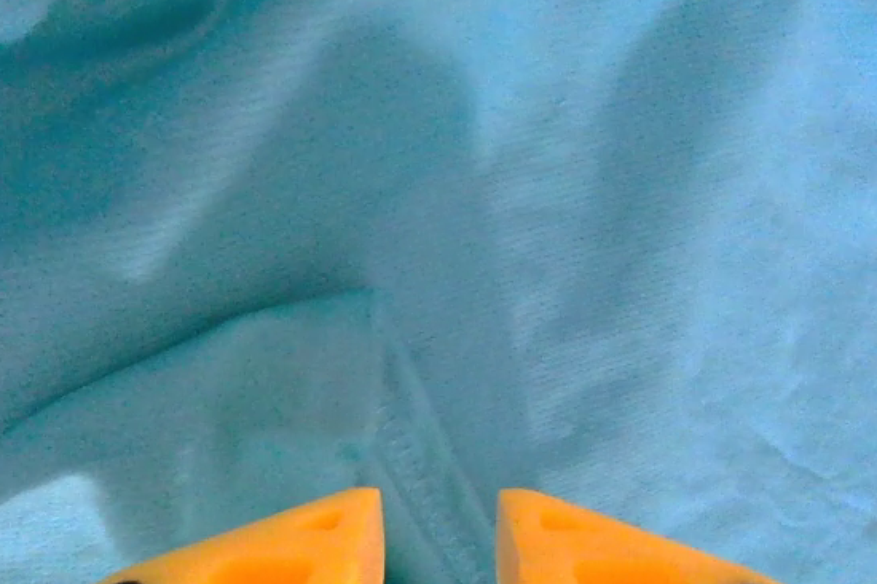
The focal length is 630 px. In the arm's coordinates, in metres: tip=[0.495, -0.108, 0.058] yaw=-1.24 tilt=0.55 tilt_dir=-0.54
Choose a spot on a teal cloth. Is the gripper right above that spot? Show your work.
Teal cloth: pixel (644, 267)
Where the gripper would land: (357, 436)
Error right in the picture ≈ 0.074 m
Error up in the picture ≈ 0.034 m
Picture right, in the arm's axes = (cos(yaw), sin(yaw)) = (cos(-1.24), sin(-1.24)) = (0.325, -0.946)
Picture up, in the arm's axes = (-sin(yaw), cos(yaw)) = (0.946, 0.325)
Move = error right × picture right + error up × picture up = 0.074 × (0.325, -0.946) + 0.034 × (0.946, 0.325) = (0.056, -0.059) m
Goal = tip + move = (0.495, -0.108) + (0.056, -0.059) = (0.551, -0.167) m
Distance to move = √(0.056² + (-0.059)²) = 0.081 m
Lined up (within 0.02 m)? 0.081 ≥ 0.02, so no
